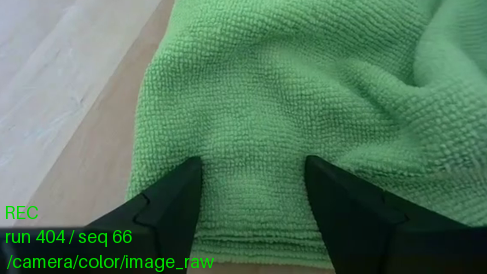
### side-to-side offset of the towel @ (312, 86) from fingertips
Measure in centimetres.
right by 2.2 cm

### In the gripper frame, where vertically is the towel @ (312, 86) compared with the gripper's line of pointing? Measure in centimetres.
up by 3.2 cm

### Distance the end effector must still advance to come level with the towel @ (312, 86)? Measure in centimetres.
0.9 cm

